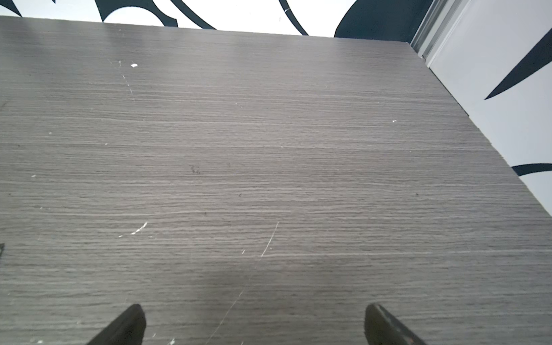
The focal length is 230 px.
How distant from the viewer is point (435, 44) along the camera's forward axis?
1.270ft

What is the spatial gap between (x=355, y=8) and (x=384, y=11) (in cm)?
4.7

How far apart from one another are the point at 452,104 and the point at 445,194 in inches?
6.02

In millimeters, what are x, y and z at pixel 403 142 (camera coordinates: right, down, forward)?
(129, -28, 240)

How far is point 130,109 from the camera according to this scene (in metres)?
0.222

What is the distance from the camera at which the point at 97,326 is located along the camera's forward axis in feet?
0.377

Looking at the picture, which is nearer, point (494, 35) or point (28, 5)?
point (494, 35)

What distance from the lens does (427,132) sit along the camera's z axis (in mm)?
257

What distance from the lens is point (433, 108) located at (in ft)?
0.945

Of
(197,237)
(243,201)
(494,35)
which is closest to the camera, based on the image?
(197,237)

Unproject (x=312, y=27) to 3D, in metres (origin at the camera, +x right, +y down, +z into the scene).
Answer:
(0.058, -0.223, 0.385)

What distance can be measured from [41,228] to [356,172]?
24.2cm

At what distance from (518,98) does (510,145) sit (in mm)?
50

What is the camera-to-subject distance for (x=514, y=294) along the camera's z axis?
0.157 meters

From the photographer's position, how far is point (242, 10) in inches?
14.29

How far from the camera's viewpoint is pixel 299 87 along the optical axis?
280 millimetres

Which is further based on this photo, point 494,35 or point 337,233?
point 494,35

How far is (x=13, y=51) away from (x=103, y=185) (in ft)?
0.888

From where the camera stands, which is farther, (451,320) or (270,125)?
(270,125)

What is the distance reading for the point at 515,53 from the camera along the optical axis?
287 mm

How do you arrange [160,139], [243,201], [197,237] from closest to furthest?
[197,237]
[243,201]
[160,139]

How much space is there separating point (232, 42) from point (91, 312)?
333 millimetres

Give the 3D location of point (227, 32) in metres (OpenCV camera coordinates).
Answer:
(-0.077, -0.203, 0.354)
